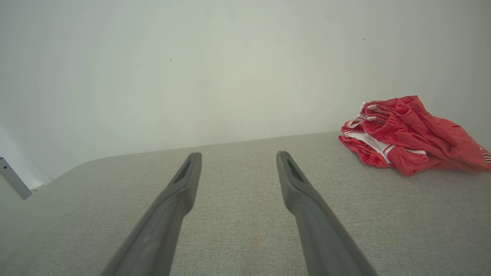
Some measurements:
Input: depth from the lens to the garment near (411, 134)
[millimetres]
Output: 268 mm
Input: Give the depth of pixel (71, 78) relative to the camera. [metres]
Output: 0.657 m
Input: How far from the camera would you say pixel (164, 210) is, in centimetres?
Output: 6.9 cm
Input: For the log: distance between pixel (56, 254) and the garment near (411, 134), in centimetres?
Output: 56.2 cm
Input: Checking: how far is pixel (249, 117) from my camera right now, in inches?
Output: 25.1 in
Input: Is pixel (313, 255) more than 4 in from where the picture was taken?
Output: no
